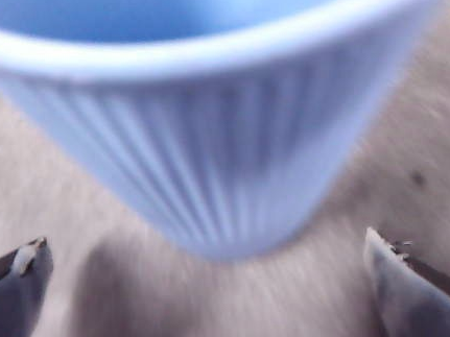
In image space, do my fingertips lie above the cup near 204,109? no
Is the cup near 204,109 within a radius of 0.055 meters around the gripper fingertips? no
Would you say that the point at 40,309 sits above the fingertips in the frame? no
